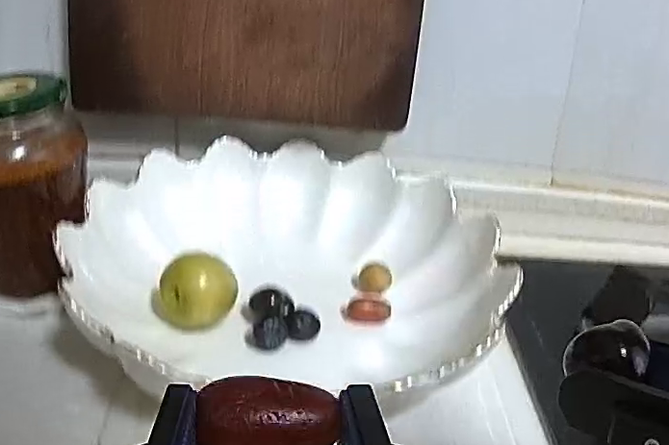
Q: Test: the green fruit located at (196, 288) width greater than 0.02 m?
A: Yep.
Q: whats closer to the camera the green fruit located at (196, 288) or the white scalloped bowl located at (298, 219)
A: green fruit
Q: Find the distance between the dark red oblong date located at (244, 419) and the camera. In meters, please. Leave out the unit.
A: 0.113
